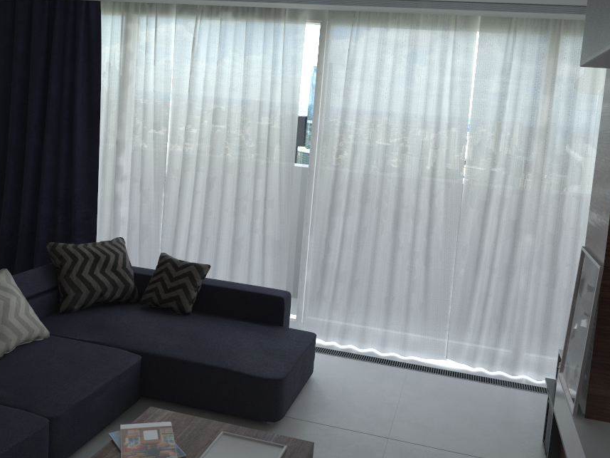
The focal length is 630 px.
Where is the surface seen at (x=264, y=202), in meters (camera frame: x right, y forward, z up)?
(-0.33, 5.00, 0.21)

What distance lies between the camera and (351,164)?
4735mm

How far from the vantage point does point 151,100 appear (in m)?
5.18

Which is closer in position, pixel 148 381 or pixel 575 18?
pixel 148 381

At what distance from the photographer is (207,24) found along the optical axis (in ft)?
16.3

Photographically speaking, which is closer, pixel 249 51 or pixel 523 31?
pixel 523 31

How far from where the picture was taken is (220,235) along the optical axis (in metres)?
5.17

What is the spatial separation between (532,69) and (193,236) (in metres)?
2.94

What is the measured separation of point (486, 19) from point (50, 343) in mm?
3553

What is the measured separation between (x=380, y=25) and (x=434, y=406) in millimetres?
2646

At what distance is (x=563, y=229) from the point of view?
4.43m

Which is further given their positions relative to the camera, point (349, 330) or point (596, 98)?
point (349, 330)

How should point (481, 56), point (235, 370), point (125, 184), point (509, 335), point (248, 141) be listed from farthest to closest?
point (125, 184), point (248, 141), point (509, 335), point (481, 56), point (235, 370)

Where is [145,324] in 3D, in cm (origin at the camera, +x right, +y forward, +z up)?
(-102, 412, -61)

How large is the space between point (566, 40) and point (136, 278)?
11.5 feet

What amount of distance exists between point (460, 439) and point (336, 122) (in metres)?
2.35

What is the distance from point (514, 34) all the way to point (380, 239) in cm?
176

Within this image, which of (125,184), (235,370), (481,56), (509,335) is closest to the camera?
(235,370)

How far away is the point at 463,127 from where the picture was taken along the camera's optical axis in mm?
4478

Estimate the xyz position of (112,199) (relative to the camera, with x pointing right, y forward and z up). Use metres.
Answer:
(-1.66, 5.43, 0.26)

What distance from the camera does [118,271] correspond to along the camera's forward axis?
4500 mm

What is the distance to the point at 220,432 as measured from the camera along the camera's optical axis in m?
2.88

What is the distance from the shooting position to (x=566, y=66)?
14.0 ft
